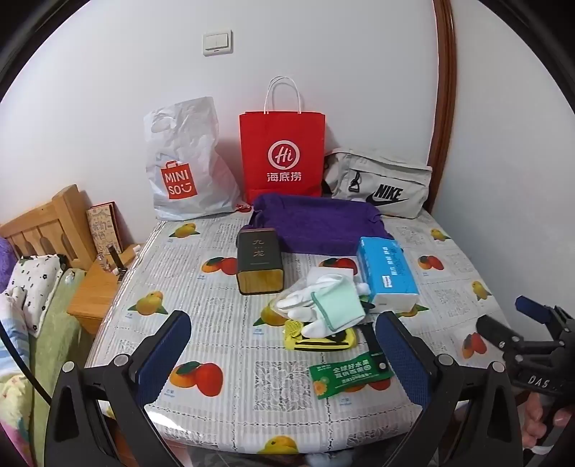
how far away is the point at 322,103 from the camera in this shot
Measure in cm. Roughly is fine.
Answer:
Approx. 58 cm
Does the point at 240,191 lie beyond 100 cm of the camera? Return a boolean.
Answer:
False
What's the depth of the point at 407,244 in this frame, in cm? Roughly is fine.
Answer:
Approx. 52 cm
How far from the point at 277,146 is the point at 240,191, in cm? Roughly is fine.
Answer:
Approx. 20 cm
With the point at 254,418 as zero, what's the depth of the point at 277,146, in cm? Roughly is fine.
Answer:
Approx. 32 cm
